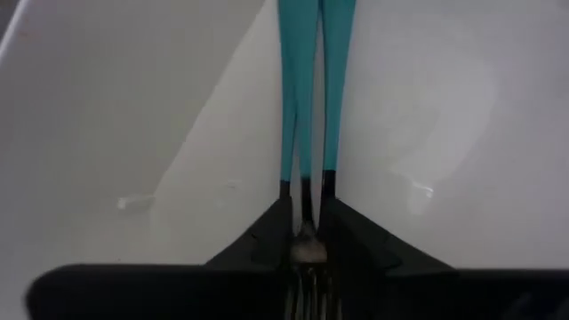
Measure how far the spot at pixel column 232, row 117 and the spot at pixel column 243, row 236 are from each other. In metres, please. 0.078 m
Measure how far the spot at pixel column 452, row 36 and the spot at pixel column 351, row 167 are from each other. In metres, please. 0.066 m
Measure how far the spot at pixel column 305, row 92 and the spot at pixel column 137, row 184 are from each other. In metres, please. 0.092 m
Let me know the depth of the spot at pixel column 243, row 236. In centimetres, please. 7.2 cm
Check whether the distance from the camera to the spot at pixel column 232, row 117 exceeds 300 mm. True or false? false
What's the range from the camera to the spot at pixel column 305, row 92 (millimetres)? 117 mm
